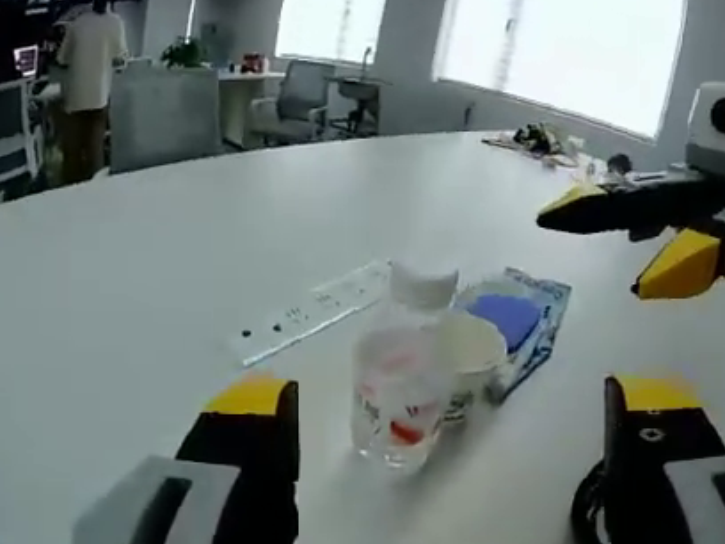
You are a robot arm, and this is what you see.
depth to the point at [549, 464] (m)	0.26
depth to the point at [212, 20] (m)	4.80
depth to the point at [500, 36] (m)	2.11
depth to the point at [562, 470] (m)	0.25
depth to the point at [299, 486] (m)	0.24
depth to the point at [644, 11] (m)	1.35
